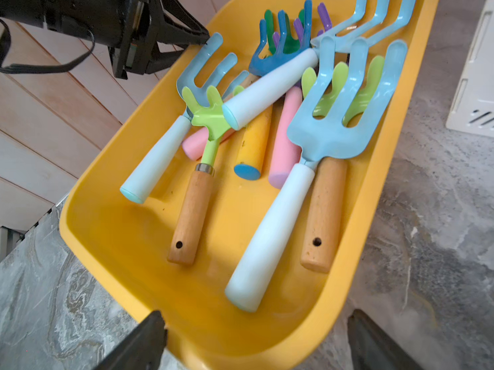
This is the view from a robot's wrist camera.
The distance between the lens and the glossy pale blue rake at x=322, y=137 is 6.2 inches.
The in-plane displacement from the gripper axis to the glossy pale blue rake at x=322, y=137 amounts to 1.7 inches right and 2.1 inches up.
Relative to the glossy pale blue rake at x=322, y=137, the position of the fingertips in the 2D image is lower.
